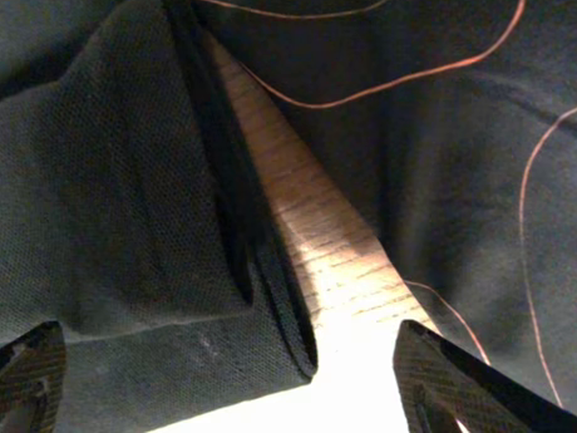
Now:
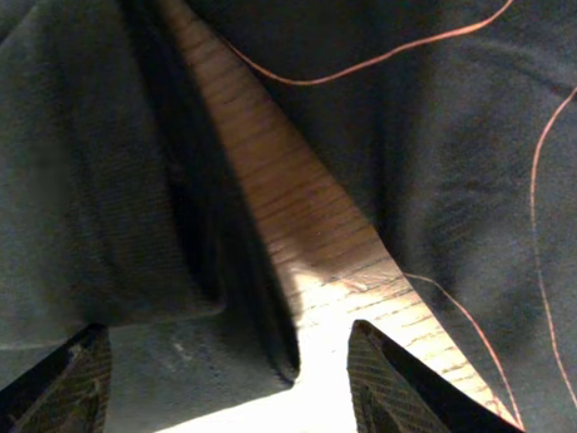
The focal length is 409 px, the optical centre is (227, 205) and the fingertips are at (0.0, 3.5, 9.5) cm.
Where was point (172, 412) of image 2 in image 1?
[196, 404]
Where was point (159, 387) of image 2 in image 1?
[186, 380]
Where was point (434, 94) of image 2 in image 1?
[434, 120]
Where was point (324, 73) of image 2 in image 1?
[333, 98]
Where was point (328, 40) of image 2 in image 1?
[337, 69]
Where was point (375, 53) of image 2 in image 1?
[381, 81]
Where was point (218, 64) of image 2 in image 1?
[238, 85]
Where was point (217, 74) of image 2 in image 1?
[238, 94]
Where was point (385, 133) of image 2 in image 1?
[389, 154]
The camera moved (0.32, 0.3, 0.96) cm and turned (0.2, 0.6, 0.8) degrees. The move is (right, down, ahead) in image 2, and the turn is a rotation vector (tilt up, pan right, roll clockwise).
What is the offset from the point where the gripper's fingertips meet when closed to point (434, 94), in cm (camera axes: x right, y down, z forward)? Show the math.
In image 1: (434, 120)
Lens distortion: small
With the camera's turn undone = (434, 120) rotated by (-0.2, -0.6, -0.8) degrees = (427, 119)
Parallax in y = 119 - 94 = 25 px
Pixels from centre = 119 - 205 = -86 px
Depth = (focal length · move down - pixels from centre · move ahead) / parallax = (409 · 0.3 - (-86) · 0.96) / 25 = (122.7 - (-82.56)) / 25 = 205.26 / 25 = 8.2 cm
Right of the camera = (x - centre x) · depth / focal length = (434 - 227) · 8.2 / 409 = 4.2 cm
Down from the camera = (y - centre y) · depth / focal length = (94 - 205) · 8.2 / 409 = -2.2 cm
Offset = (right, down, depth) - fingertips = (4.2, -2.2, 8.2) - (0.0, 3.5, 9.5) = (4.2, -5.7, -1.3) cm
Would the fingertips close on that exact spot? no
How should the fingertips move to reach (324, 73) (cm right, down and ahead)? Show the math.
In image 1: (333, 98)
Lens distortion: small
With the camera's turn undone = (333, 98) rotated by (-0.2, -0.6, -0.8) degrees = (327, 98)
Parallax in y = 98 - 73 = 25 px
Pixels from centre = 98 - 205 = -107 px
Depth = (focal length · move down - pixels from centre · move ahead) / parallax = (409 · 0.3 - (-107) · 0.96) / 25 = (122.7 - (-102.72)) / 25 = 225.42 / 25 = 9.0 cm
Right of the camera = (x - centre x) · depth / focal length = (324 - 227) · 9.0 / 409 = 2.1 cm
Down from the camera = (y - centre y) · depth / focal length = (73 - 205) · 9.0 / 409 = -2.9 cm
Offset = (right, down, depth) - fingertips = (2.1, -2.9, 9.0) - (0.0, 3.5, 9.5) = (2.1, -6.4, -0.5) cm
Would the fingertips close on that exact spot? no
